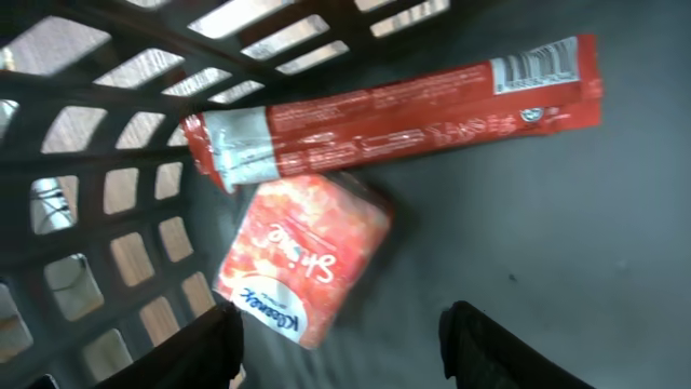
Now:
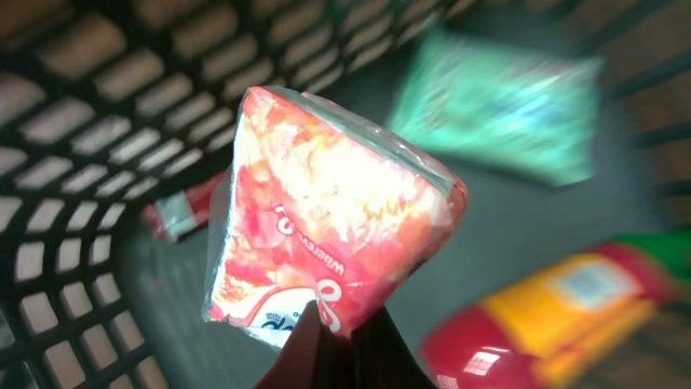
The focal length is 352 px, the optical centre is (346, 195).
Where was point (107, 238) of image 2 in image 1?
[181, 161]
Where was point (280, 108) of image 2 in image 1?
moved
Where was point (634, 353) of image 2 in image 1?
out of view
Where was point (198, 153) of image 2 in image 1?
[348, 45]
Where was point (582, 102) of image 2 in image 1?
out of view
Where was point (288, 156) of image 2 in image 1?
moved
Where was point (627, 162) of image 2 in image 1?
out of view
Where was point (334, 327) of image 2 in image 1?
moved
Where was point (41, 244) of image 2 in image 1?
[80, 171]
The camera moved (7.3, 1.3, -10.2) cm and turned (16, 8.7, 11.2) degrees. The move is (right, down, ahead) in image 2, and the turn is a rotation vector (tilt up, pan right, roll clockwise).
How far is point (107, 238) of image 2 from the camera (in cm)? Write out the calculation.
In image 1: (181, 161)
Lens distortion: small
Without the rotation = (181, 161) rotated by (-16, -8.7, -11.2) degrees = (111, 304)
Disparity in y = 304 - 238 = 66 px
Pixels from centre = 304 - 195 = 109 px
Depth = (focal length · move down - pixels from centre · move ahead) / disparity = (352 · 1.3 - 109 · (-10.2)) / 66 = (457.6 - (-1111.8)) / 66 = 1569.4 / 66 = 23.8 cm
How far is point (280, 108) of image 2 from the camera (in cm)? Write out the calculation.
In image 1: it moved, so can't triangulate
Depth ≈ 8.0 cm
